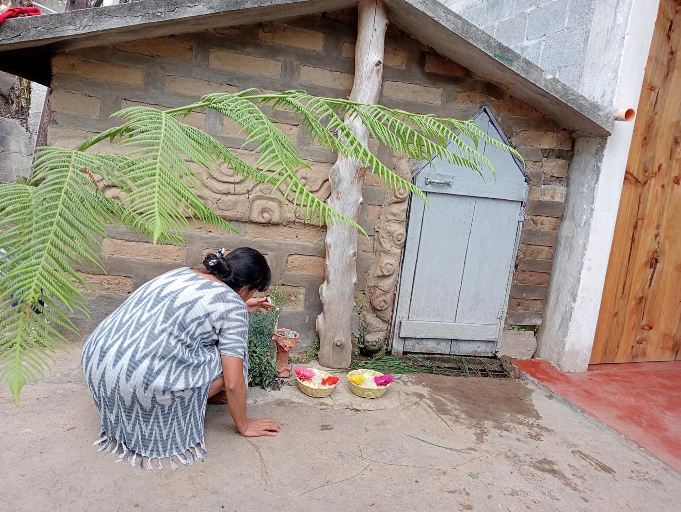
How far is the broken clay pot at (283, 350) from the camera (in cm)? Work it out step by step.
Edge pixels: (283, 328), (288, 377)
Real size ≈ 33.9 cm
Apparent size = √((288 - 283)² + (377 - 328)²) = 49 px
Focal length ≈ 460 px
Depth = focal length · real size / apparent size = 460 · 33.9 / 49 = 318.2 cm
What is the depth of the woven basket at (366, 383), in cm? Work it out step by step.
Edge pixels: (347, 375), (392, 382)
Real size ≈ 30.0 cm
Apparent size = √((392 - 347)² + (382 - 375)²) = 46 px
Depth = focal length · real size / apparent size = 460 · 30.0 / 46 = 300.0 cm
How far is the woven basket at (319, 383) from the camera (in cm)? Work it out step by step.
Edge pixels: (293, 371), (339, 382)
Real size ≈ 29.9 cm
Apparent size = √((339 - 293)² + (382 - 371)²) = 47 px
Depth = focal length · real size / apparent size = 460 · 29.9 / 47 = 292.6 cm
